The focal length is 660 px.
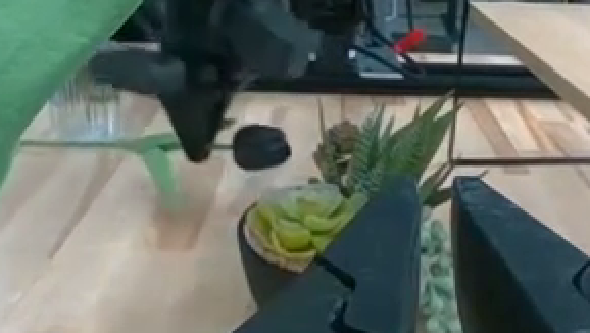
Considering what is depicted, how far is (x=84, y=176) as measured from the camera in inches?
22.22

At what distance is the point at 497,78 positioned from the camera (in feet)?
2.484

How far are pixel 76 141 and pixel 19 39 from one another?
0.572 metres

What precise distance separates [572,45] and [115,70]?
0.956 ft

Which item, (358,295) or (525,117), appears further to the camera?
(525,117)

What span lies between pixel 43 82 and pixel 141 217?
437 millimetres

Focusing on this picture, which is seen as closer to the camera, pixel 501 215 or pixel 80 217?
pixel 501 215

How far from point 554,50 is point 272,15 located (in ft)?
0.649

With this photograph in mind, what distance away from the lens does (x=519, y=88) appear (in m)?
0.749

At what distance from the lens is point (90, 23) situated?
0.077 m

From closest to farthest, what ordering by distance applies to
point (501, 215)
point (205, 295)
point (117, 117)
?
1. point (501, 215)
2. point (205, 295)
3. point (117, 117)

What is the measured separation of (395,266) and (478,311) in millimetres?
20

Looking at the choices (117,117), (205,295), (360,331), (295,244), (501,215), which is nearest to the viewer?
(360,331)

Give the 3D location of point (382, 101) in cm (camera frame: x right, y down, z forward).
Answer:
(9.9, -7.3, 73.5)

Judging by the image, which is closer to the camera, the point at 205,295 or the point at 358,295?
the point at 358,295

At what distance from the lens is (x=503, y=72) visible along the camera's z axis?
784mm

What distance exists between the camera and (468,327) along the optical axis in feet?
0.320

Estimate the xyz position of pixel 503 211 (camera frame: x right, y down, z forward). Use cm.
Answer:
(2.8, 0.6, 8.8)

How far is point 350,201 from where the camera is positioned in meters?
0.360

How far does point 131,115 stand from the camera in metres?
0.688

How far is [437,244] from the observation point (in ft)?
1.175

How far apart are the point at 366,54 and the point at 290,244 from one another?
47.5 cm

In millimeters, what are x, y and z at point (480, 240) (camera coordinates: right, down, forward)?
(24, 9, 85)
